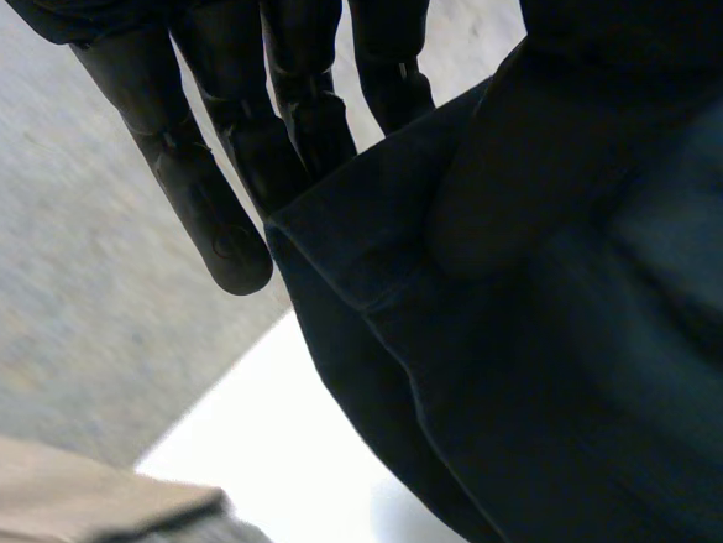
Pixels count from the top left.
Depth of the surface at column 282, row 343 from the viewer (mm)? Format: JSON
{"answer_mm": 515}
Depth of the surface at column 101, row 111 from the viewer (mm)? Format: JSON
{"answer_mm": 520}
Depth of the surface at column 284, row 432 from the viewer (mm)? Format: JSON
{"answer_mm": 341}
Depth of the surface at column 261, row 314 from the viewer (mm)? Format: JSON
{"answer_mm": 591}
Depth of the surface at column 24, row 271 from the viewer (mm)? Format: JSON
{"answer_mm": 492}
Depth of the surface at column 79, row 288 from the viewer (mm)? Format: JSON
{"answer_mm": 512}
